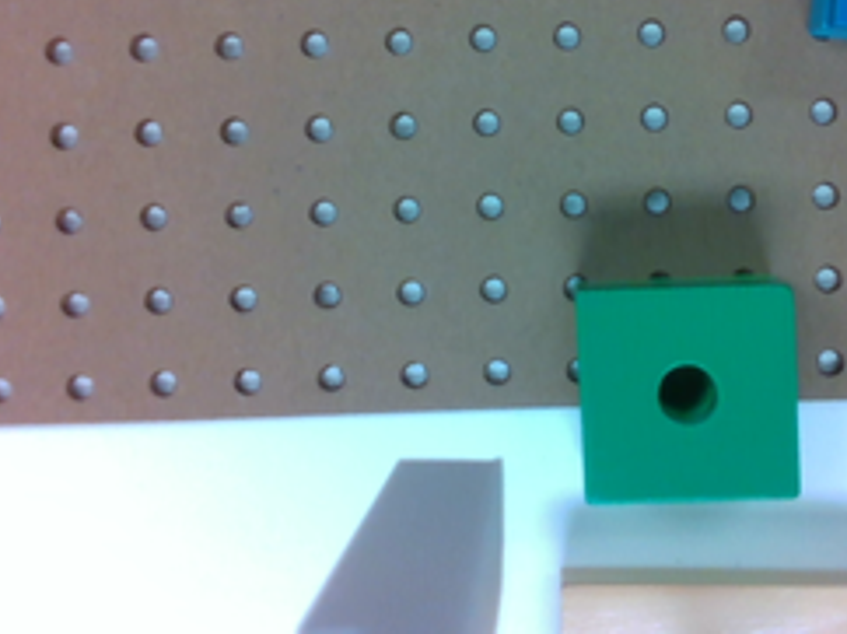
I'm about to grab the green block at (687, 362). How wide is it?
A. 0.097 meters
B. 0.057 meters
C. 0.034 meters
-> B.
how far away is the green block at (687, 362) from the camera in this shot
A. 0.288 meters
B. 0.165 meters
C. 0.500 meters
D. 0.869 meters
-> A.
